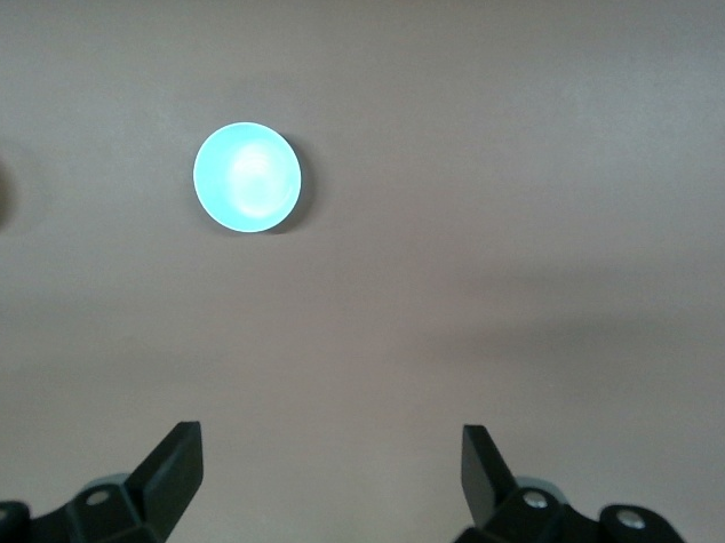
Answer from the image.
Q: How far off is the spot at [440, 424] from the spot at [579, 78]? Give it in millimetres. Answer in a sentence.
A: Taking depth into account, the spot at [579, 78] and the spot at [440, 424] are 458 millimeters apart.
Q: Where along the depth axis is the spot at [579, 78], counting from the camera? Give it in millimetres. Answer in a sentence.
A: From where the picture was taken, the spot at [579, 78] is about 508 millimeters away.
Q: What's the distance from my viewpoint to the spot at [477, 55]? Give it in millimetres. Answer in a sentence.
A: Relative to the camera, the spot at [477, 55] sits at a depth of 506 millimeters.
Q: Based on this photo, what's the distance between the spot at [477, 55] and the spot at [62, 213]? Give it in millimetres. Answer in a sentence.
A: The distance from the spot at [477, 55] to the spot at [62, 213] is 535 millimeters.
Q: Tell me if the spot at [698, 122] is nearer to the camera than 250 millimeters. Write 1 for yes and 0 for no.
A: 0
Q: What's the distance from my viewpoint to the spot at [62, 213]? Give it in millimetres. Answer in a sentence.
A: In camera coordinates, the spot at [62, 213] has a depth of 546 millimeters.
